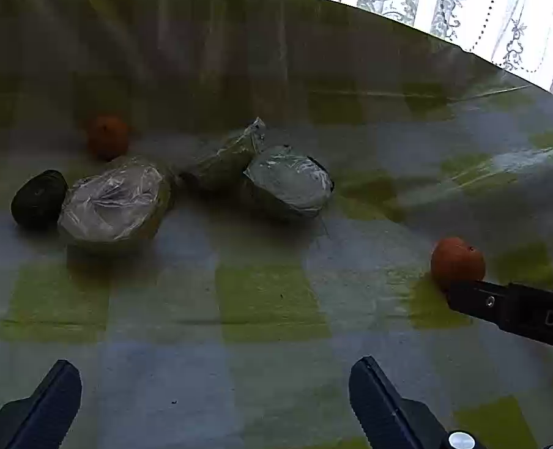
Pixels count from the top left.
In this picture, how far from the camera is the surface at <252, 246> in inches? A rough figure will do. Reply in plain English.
It's roughly 9 in from the lens.

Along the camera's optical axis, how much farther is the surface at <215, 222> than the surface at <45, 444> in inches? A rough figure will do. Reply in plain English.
7 in farther.

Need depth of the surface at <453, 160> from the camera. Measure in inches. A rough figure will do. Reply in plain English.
It's roughly 13 in from the lens.

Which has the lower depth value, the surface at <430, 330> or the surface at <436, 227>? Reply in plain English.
The surface at <430, 330> is closest.

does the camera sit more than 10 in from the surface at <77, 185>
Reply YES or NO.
NO.

